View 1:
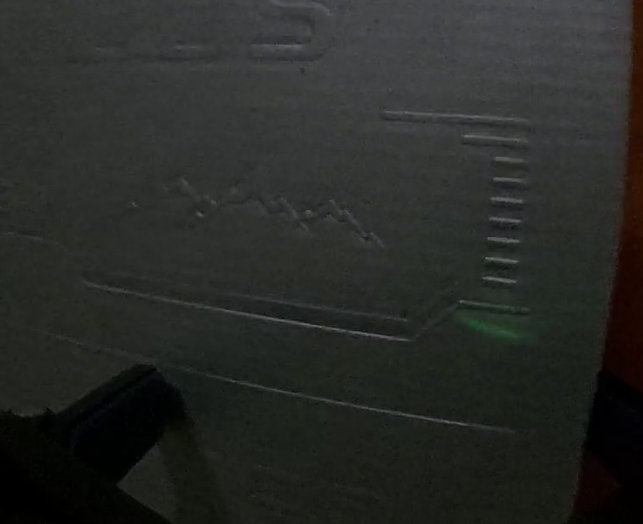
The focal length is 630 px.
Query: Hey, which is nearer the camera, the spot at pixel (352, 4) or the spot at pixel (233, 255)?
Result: spot at pixel (352, 4)
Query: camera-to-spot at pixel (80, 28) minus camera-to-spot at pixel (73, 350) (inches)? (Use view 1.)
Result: -1.0
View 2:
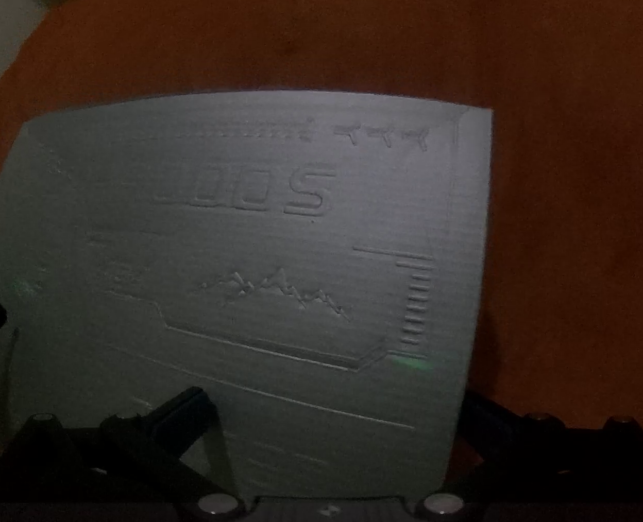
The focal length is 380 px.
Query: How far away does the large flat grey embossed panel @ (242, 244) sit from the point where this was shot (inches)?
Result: 5.1
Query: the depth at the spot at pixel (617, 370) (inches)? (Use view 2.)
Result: 7.8
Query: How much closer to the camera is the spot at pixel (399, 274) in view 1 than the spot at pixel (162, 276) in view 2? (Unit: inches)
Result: 1.2
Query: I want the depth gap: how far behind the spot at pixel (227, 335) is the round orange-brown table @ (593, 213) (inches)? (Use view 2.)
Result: 4.0
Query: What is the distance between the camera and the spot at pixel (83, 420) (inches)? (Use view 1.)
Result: 4.2
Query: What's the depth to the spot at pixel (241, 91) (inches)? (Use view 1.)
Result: 4.2
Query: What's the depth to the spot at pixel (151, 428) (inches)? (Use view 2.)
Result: 3.6
